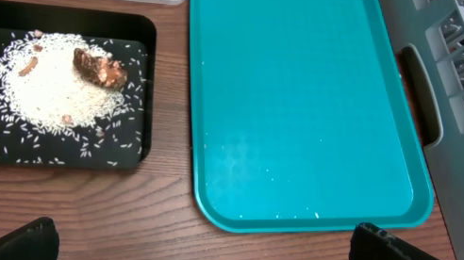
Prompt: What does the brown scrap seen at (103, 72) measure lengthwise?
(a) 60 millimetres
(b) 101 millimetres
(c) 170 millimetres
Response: (a)

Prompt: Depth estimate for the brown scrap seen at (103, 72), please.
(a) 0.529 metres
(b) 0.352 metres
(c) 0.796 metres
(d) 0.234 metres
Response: (b)

